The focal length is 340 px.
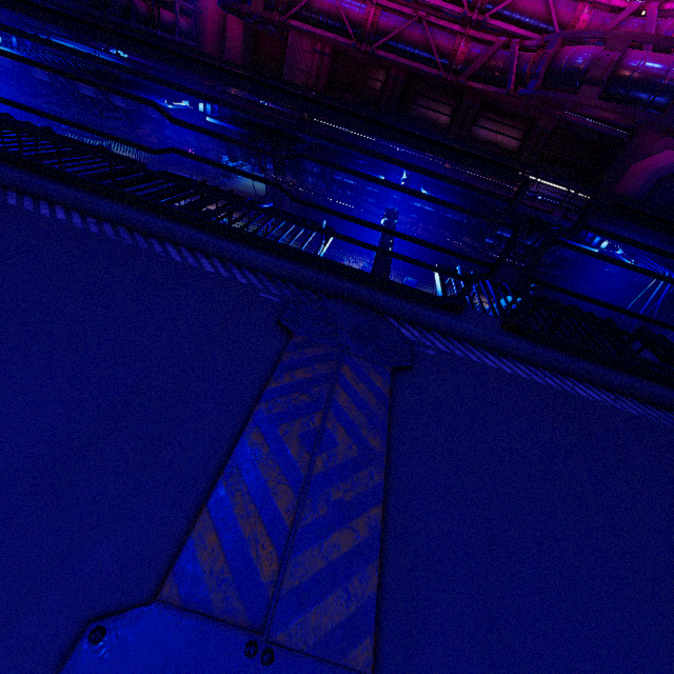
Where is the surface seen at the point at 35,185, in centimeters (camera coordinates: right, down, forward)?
(-278, -139, 310)

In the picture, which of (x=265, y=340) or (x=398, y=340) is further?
(x=398, y=340)

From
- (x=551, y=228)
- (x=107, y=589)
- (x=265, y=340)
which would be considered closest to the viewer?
(x=107, y=589)

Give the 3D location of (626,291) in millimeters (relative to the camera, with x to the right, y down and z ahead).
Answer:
(13524, -2143, 15766)

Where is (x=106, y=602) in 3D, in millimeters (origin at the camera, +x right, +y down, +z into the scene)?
(-759, 878, 1112)

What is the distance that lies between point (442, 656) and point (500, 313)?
390cm

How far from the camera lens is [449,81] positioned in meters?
20.0

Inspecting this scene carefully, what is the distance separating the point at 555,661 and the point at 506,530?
19.4 inches

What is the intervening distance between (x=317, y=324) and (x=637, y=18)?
24890 millimetres

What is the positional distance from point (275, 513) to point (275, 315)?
1545 millimetres

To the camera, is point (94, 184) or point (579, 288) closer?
point (94, 184)

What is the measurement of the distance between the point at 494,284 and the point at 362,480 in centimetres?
470

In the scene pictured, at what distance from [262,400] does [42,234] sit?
2373 millimetres

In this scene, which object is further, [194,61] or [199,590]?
[194,61]

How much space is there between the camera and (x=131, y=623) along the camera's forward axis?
107cm

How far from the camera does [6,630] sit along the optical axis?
3.30ft

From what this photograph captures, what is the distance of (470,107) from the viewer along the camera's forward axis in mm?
21859

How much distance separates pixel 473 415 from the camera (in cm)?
236

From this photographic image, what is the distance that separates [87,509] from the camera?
1305 millimetres

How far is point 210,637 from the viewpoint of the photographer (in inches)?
42.9

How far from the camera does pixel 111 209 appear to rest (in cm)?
311

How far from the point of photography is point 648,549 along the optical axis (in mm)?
1868

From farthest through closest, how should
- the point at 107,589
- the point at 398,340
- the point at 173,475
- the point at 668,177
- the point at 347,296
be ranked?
the point at 668,177 → the point at 347,296 → the point at 398,340 → the point at 173,475 → the point at 107,589
